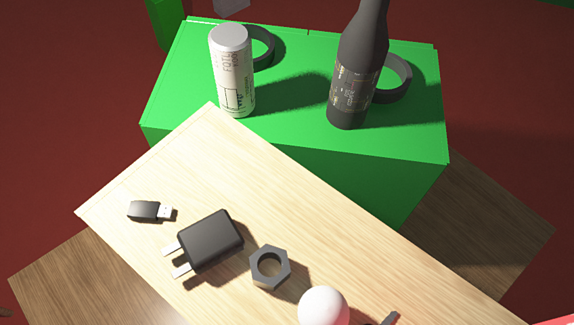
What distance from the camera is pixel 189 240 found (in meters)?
0.32

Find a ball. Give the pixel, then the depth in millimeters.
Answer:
(323, 307), 274 millimeters

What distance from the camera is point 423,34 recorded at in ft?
8.53

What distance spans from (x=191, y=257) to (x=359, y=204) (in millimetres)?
414

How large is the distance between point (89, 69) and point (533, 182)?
8.635 feet

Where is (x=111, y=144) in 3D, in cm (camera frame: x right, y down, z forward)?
(-94.9, -9.7, 204.4)

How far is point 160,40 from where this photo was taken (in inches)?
92.59

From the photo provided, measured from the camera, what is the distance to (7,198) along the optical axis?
6.098ft

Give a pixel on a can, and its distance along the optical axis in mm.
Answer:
(233, 68), 472 mm

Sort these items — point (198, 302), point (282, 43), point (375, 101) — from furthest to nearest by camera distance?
point (282, 43) → point (375, 101) → point (198, 302)

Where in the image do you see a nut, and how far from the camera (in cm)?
(264, 255), 32.1 cm

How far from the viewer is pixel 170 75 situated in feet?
1.98

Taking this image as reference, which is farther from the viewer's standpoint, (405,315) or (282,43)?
(282,43)

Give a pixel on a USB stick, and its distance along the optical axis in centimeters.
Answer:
(149, 210), 34.3 centimeters

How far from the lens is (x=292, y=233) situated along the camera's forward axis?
0.34 m

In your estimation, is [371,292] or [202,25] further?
[202,25]

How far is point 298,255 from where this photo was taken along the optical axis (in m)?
0.33

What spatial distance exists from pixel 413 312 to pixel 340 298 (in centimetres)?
7.5

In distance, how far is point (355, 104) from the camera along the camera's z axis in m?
0.51

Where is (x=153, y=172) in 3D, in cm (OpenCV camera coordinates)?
(-13.1, 1.0, 37.3)

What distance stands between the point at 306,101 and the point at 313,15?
7.493 ft
